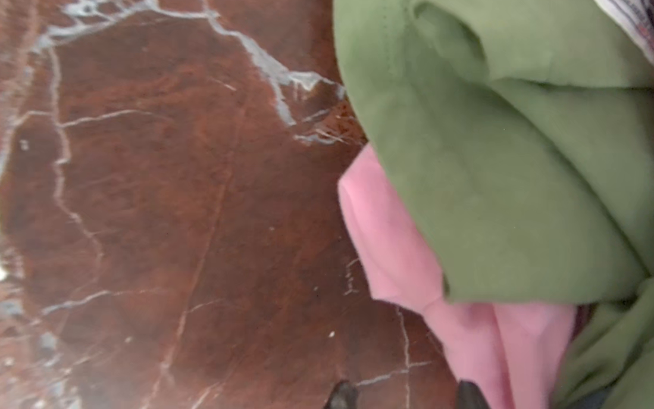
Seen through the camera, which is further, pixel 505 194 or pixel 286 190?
pixel 286 190

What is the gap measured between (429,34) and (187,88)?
0.07m

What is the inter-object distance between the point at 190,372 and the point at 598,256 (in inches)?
4.77

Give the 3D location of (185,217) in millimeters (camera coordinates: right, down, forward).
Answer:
(-39, 3, 128)

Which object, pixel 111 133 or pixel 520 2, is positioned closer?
pixel 520 2

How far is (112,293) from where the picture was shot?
4.89 inches

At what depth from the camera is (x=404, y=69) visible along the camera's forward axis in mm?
113

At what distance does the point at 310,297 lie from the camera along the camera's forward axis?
137 millimetres

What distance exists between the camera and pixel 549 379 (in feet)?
0.36

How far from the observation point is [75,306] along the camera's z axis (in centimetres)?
12.2

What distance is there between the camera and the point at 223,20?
0.417ft

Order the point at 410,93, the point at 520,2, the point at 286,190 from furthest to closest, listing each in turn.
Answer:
the point at 286,190
the point at 410,93
the point at 520,2

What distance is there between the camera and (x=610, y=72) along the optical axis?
10.3 cm

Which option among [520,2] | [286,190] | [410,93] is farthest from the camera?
[286,190]

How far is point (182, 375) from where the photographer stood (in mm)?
129

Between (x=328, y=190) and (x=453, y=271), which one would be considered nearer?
(x=453, y=271)

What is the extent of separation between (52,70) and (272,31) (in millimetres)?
58

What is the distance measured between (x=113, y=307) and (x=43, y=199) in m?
0.03

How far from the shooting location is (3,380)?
0.12 meters

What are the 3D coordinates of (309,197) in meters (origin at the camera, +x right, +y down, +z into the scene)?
(-0.004, -0.003, 0.136)

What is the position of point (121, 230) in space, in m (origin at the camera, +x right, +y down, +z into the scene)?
(-0.054, 0.006, 0.124)

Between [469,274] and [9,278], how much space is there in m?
0.11

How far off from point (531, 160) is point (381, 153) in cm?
4.3
